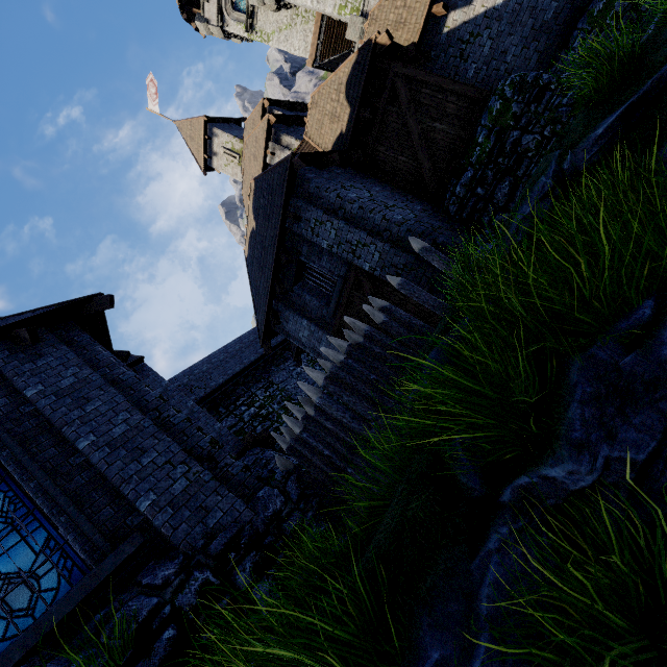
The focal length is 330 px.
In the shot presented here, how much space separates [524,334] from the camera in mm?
2283

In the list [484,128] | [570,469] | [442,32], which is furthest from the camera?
[442,32]

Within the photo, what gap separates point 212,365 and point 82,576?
18858mm

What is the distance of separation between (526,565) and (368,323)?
9.12 metres

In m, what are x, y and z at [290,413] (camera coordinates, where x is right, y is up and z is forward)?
(-2.86, -5.27, 22.05)

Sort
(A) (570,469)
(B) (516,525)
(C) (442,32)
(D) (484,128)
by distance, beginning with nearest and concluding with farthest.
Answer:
(A) (570,469), (B) (516,525), (D) (484,128), (C) (442,32)

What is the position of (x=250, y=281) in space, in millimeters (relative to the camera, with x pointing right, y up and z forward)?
(-3490, 2173, 14047)

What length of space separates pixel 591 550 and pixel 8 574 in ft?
21.6

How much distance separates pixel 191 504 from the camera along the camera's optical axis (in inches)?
200

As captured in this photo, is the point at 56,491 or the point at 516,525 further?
the point at 56,491

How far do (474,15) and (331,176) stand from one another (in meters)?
6.97

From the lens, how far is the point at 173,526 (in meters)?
4.81

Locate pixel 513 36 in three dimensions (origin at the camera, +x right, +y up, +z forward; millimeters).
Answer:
(5597, 9231, 10383)

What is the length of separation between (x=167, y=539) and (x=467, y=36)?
51.4 ft

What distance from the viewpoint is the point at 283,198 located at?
9.64m

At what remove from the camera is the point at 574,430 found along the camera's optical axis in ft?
5.72

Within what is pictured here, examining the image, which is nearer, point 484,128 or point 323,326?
point 484,128

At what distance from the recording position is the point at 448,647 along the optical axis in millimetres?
1704

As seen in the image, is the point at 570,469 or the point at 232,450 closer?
the point at 570,469

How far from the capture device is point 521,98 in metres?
8.03

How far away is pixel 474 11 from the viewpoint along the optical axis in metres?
10.6

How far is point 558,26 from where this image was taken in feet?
32.1

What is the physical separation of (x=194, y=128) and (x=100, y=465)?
29.0 meters
